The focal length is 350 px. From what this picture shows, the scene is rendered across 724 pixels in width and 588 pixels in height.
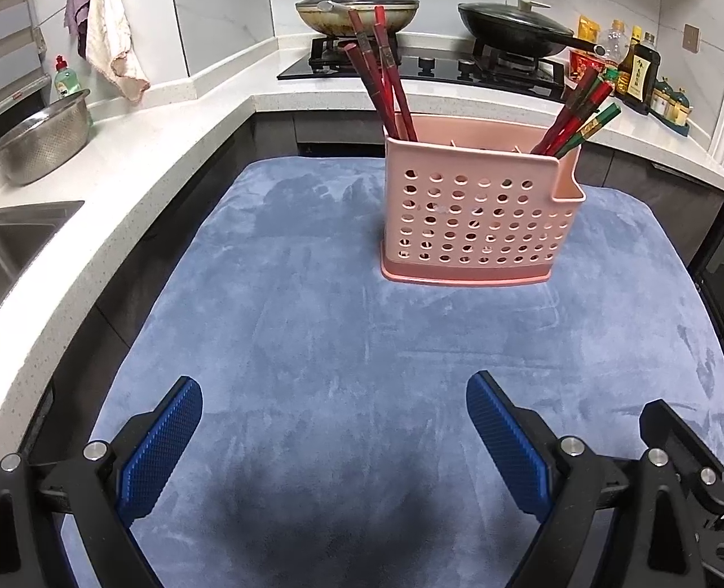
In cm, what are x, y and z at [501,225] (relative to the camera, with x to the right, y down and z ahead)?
(12.0, -5.7, 27.5)

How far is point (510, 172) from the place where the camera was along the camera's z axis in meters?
0.233

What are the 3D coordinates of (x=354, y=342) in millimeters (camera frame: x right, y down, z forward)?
(-6, 41, 294)

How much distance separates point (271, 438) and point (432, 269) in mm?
206

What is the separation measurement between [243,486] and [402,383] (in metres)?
0.146

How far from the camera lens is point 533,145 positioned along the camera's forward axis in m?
0.275

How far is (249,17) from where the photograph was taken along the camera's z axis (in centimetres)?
73.3

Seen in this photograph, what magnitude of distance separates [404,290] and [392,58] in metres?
0.208

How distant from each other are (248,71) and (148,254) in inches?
25.31

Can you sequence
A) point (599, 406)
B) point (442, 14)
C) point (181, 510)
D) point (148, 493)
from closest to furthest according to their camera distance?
point (148, 493) → point (181, 510) → point (599, 406) → point (442, 14)

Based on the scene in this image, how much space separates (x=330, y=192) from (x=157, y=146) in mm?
299

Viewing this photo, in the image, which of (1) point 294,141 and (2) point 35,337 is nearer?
(2) point 35,337

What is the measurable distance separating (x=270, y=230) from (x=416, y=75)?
0.517 m

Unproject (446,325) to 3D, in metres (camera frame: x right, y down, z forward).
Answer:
(0.076, 0.028, 0.303)

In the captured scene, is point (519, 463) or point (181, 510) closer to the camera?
point (519, 463)

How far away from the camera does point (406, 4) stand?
609mm

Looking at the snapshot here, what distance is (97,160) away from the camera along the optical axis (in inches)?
17.18

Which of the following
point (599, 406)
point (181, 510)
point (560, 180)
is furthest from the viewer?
point (560, 180)

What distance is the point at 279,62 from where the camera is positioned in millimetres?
792

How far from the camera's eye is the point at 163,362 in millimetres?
276

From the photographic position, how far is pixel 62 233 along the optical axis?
30.3cm

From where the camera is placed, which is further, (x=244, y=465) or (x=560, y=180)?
(x=560, y=180)

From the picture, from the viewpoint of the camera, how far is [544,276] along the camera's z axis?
1.098ft
